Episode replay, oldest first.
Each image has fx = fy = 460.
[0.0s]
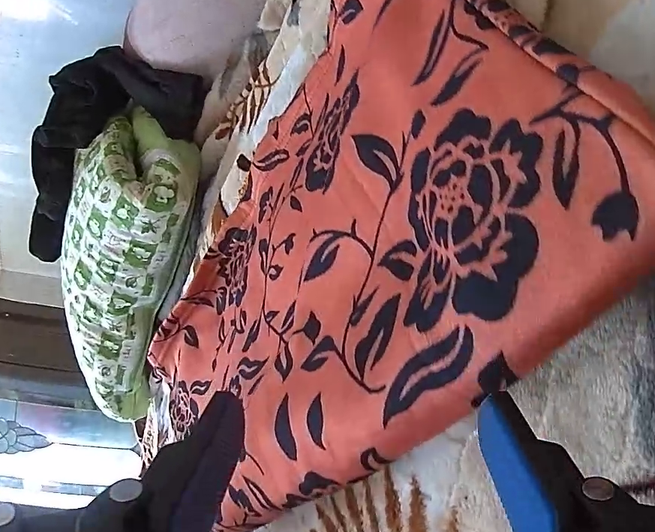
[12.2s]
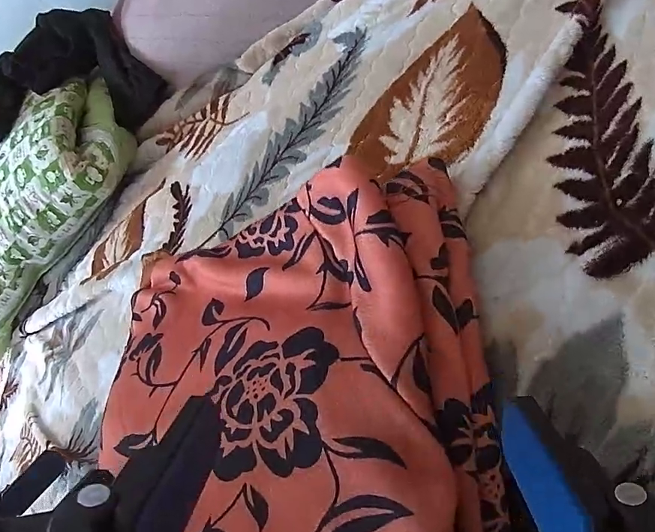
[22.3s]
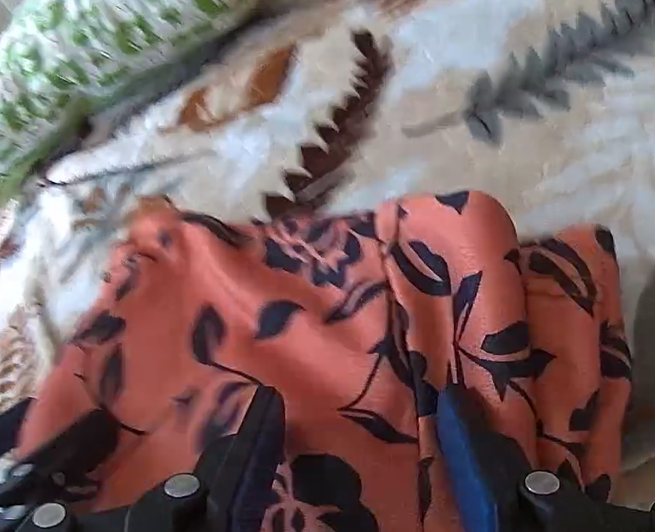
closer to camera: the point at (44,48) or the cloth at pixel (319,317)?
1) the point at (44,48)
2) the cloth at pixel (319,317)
2
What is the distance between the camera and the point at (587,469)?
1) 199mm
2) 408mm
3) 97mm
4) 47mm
3
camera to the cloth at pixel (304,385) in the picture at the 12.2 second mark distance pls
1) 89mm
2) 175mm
2
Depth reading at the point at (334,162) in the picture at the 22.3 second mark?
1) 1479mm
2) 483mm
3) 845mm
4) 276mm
4
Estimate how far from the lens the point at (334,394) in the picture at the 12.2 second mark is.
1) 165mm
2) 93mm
1
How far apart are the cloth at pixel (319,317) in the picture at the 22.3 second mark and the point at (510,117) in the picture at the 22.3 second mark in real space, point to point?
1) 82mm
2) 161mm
2
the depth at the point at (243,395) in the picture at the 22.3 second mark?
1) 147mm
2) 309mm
1
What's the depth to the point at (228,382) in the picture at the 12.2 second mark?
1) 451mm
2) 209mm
2
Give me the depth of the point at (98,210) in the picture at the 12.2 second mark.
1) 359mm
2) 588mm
2
